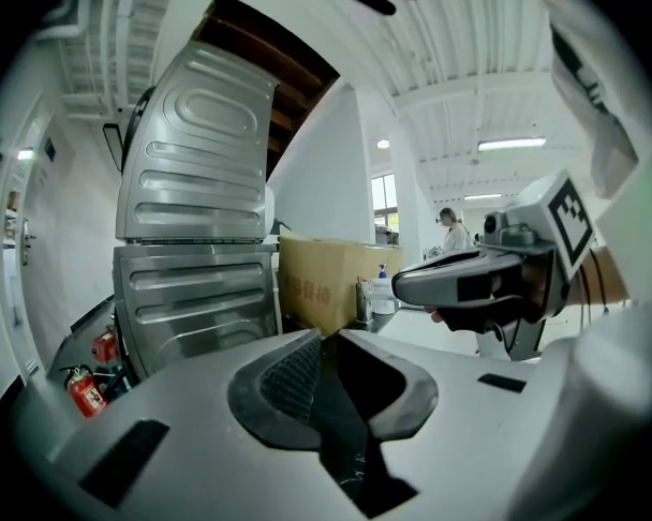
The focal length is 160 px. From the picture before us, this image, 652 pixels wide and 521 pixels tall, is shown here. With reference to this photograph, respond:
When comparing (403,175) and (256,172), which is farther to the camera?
(403,175)

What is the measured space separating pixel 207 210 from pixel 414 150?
130.80 inches

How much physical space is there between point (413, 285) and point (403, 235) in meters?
1.846

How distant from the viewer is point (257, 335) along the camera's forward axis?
0.545 metres

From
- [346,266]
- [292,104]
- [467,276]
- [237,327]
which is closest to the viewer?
[467,276]

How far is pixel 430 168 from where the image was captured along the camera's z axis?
273.2cm

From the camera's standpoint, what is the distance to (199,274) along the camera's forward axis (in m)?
0.398

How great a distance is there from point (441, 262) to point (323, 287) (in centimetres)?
57.6

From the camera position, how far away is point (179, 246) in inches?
13.74

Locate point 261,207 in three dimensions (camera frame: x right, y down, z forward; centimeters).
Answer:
(-23.6, -19.3, 54.6)

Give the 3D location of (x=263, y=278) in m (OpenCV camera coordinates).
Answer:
(-0.229, 0.066, 0.568)

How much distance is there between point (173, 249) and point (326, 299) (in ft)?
1.867

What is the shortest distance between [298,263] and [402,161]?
1.829m

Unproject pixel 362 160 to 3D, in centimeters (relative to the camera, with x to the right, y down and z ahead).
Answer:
(28.8, -77.4, 110.5)

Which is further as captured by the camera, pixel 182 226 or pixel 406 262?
pixel 406 262

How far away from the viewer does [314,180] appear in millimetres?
1413

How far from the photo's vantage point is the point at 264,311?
57.0 cm

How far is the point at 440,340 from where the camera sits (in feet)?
1.357

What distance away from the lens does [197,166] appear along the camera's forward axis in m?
0.360

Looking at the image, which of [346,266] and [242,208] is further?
[346,266]

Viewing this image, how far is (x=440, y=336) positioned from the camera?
17.23 inches

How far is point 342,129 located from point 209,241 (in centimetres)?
143.2

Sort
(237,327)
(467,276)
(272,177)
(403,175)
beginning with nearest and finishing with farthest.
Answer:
(467,276), (237,327), (403,175), (272,177)
